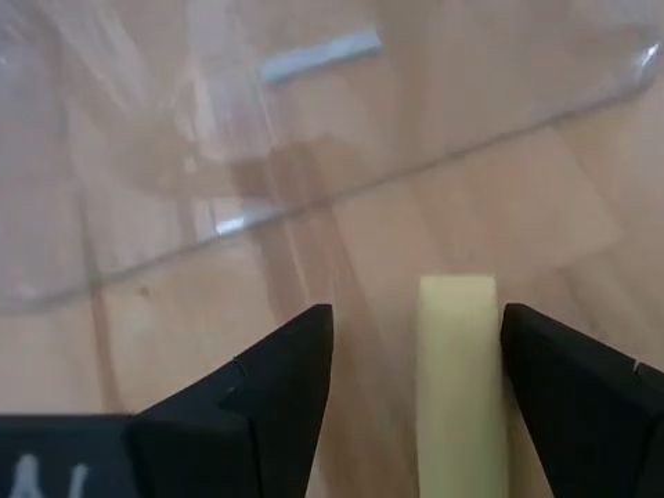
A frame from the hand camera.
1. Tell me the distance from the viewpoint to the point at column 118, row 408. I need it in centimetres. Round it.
The depth is 12 cm.
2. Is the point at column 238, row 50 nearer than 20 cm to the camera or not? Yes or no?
yes
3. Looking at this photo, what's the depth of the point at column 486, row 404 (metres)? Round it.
That's 0.10 m.
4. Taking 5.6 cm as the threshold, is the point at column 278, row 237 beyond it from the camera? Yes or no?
yes
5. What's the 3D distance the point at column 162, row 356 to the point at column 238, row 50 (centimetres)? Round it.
Roughly 11 cm in a straight line.
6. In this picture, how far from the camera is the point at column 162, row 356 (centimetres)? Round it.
12 cm, roughly.
